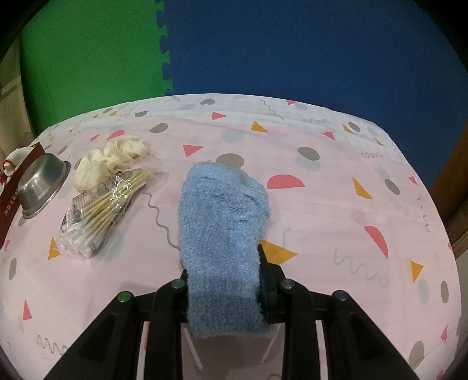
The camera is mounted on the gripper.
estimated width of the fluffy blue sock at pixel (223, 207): 4.2 cm.
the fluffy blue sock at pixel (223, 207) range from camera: 10.7 cm.
